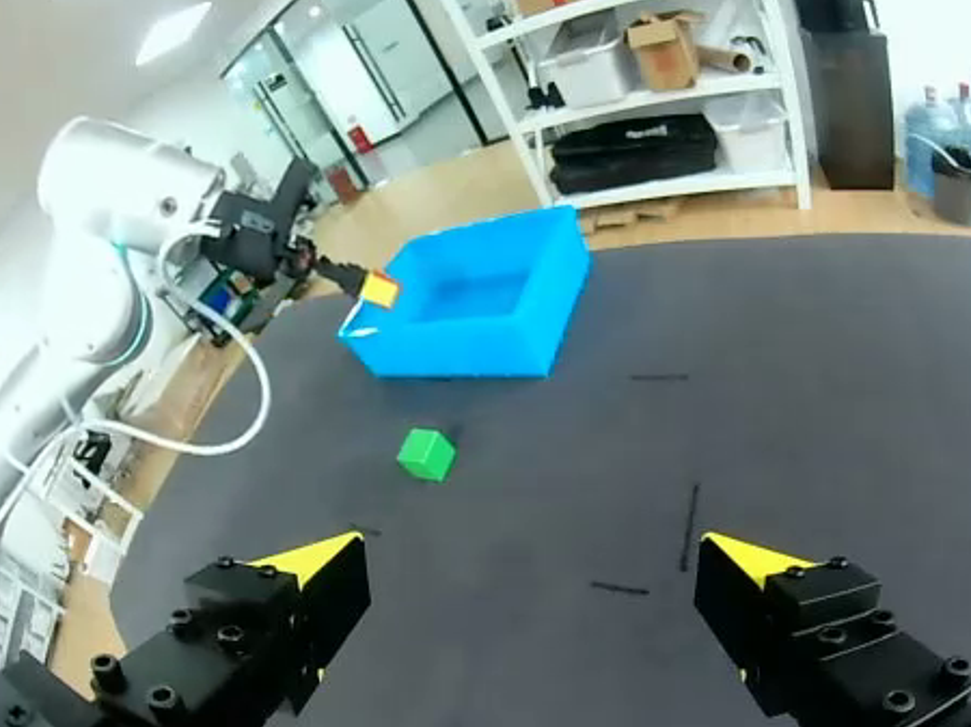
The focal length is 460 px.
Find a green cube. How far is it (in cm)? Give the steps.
Position in the image: (426, 451)
Edge pixels: (405, 442), (451, 466)
Apparent span = √((451 - 405)² + (466 - 442)²) = 52 px
Actual span ≈ 4.2 cm
Distance = focal length × actual span / apparent span = 460 × 4.2 / 52 = 37.2 cm
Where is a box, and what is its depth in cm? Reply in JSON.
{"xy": [475, 298], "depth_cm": 51.5}
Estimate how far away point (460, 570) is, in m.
0.30
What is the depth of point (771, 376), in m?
0.30
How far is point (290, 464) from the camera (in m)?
0.45
